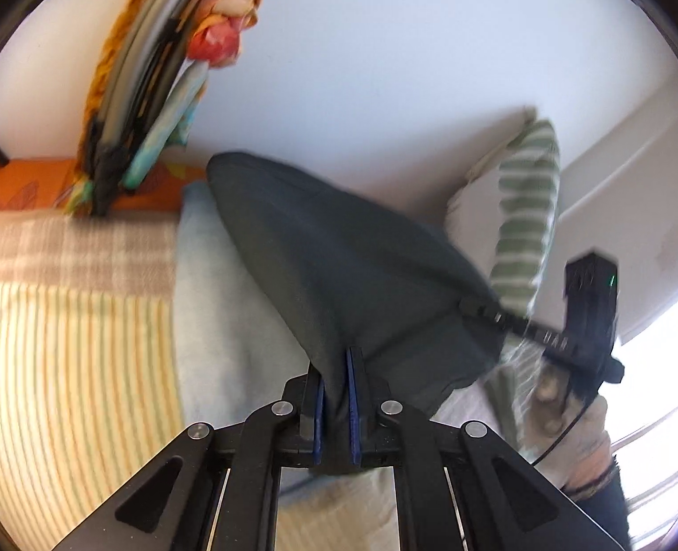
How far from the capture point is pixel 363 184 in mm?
439

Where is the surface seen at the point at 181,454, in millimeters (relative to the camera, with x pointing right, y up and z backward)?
(-40, -45, -49)

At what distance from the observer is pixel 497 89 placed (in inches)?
11.87

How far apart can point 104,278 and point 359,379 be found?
18.9 cm

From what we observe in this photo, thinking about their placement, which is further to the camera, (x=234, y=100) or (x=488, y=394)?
(x=488, y=394)

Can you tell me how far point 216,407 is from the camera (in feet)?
0.44

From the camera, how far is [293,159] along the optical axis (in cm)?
33.0

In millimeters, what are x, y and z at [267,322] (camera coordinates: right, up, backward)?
(-49, -32, -181)

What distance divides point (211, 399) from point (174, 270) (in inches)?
4.30

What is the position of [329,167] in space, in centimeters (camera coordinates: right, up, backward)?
(-1.3, 15.6, -36.9)

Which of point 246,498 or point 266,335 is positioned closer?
point 246,498

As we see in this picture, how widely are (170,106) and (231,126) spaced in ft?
0.38

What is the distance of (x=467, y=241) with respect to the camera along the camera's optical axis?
47.0 centimetres

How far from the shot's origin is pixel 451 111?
33.2 centimetres

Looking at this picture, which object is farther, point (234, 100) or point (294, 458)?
point (234, 100)

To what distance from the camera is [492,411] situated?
1.403ft

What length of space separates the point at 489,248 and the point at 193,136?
49.9cm

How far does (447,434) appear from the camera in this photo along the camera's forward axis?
0.06 metres

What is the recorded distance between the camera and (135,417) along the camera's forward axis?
0.379ft

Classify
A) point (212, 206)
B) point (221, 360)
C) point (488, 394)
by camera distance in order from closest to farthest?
point (221, 360), point (212, 206), point (488, 394)

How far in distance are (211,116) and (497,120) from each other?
45.8 cm

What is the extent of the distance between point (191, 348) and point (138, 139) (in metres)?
0.16

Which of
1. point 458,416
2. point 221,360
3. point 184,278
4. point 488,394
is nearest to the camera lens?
point 221,360
